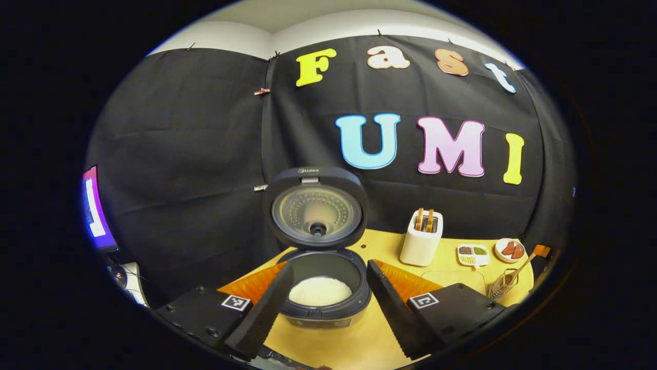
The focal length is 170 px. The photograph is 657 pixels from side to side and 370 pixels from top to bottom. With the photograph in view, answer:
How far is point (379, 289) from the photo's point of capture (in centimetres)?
9.7

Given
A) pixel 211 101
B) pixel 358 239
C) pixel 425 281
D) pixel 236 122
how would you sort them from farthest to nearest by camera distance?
pixel 236 122, pixel 211 101, pixel 358 239, pixel 425 281

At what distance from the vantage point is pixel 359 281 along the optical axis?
0.999 ft

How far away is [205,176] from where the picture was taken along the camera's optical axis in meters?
0.641

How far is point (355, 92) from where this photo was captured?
0.715m

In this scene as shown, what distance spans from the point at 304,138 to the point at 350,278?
0.806 metres

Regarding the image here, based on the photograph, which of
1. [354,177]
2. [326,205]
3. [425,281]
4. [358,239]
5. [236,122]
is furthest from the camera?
[236,122]

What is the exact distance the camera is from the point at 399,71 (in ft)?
1.884

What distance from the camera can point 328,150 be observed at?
0.871 metres

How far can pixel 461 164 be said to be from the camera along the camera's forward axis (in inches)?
22.29

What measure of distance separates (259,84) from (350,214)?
115.9 cm

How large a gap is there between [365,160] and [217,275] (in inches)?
42.88

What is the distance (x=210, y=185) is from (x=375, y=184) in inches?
32.88

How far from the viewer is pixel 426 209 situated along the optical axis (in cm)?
68.7

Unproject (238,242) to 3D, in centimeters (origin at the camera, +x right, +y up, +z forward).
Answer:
(-52.2, -36.1, 80.1)

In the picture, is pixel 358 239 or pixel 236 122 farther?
pixel 236 122

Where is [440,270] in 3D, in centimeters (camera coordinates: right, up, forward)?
(39.9, -33.7, 41.2)

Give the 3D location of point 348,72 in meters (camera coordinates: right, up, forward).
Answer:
(0.108, 0.728, 0.693)

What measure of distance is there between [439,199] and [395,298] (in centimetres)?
75.3

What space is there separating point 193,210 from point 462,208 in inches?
51.05

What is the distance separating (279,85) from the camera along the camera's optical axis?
2.875 ft

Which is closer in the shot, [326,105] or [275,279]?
[275,279]
